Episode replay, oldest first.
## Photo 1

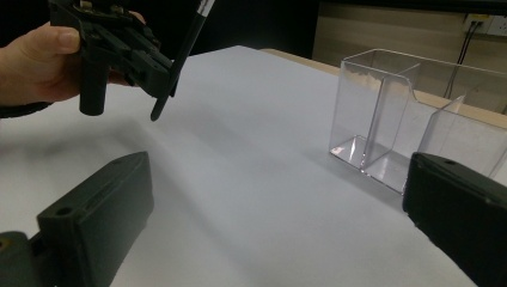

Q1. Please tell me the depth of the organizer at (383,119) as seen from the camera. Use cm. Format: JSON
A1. {"result_cm": 21.4}

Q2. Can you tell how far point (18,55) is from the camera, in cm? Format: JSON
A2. {"result_cm": 22.2}

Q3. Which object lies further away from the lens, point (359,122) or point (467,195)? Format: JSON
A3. {"result": "point (359,122)"}

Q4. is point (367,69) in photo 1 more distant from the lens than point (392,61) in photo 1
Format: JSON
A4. {"result": false}

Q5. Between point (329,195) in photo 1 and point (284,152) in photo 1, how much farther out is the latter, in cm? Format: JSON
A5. {"result_cm": 5.5}

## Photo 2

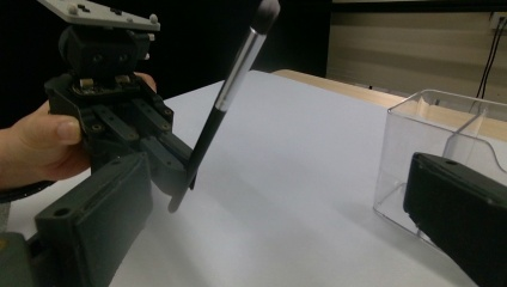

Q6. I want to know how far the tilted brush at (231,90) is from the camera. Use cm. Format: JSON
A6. {"result_cm": 11.3}

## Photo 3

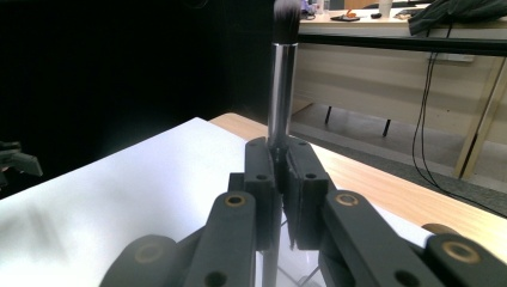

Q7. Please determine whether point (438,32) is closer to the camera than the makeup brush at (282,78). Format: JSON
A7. {"result": false}

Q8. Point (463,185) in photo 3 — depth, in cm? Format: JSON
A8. {"result_cm": 128.1}

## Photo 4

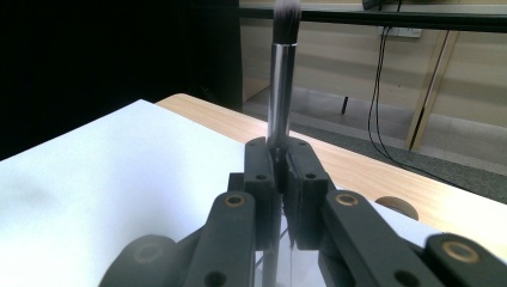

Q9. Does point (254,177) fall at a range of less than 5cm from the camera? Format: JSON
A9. {"result": false}

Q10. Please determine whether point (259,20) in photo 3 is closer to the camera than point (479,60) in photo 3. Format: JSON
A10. {"result": false}

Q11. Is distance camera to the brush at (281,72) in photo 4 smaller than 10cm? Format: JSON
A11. {"result": true}

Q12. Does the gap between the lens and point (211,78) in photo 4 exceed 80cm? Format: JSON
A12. {"result": true}

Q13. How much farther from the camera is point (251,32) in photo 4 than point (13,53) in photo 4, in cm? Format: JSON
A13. {"result_cm": 77.8}

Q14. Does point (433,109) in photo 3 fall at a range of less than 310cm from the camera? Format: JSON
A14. {"result": true}

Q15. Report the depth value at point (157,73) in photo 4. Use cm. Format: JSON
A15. {"result_cm": 128.4}

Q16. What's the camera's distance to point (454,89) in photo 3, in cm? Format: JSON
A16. {"result_cm": 114.3}

